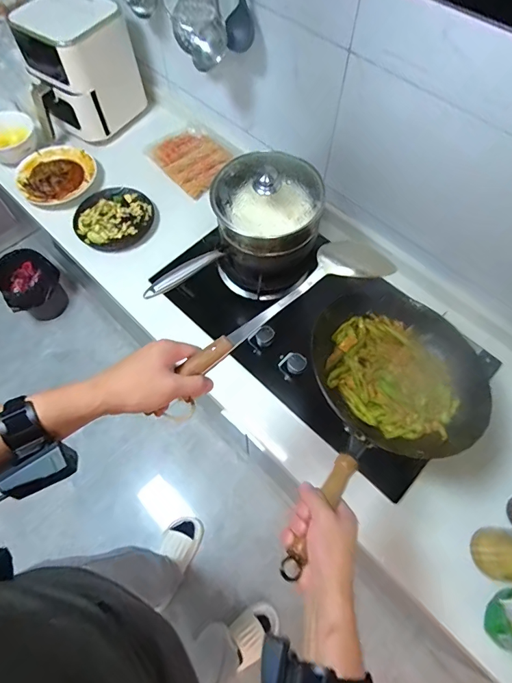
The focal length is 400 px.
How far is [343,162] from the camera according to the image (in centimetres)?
97.9

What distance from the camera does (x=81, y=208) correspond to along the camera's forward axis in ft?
3.75

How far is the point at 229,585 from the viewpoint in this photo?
4.887 ft

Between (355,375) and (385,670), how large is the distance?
4.142 ft

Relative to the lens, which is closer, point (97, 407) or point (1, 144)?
point (97, 407)

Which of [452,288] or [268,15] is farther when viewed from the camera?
[452,288]

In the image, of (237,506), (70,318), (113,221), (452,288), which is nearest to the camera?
(452,288)

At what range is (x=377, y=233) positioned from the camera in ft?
3.39

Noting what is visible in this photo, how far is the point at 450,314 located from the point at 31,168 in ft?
4.20

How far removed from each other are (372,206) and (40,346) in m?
1.81

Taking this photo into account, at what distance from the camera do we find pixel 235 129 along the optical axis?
50.36 inches

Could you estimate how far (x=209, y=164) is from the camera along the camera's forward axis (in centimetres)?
120.0

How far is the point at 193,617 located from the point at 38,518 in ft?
2.31

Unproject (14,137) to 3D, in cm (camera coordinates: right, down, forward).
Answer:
(-72.4, -61.1, 120.5)

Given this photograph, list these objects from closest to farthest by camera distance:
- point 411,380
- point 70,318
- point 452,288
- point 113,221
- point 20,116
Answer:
point 411,380, point 452,288, point 113,221, point 20,116, point 70,318

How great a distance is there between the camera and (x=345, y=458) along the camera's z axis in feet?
1.87

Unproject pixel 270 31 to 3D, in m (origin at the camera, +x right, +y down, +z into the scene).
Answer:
(0.031, -0.676, 0.877)

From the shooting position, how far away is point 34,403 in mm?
434

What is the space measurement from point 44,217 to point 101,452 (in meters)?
0.98

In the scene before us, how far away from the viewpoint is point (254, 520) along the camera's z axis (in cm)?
157.8

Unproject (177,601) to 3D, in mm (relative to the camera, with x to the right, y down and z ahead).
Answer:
(-290, 961, 1487)

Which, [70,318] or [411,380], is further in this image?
[70,318]

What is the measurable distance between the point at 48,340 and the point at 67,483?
0.80 metres
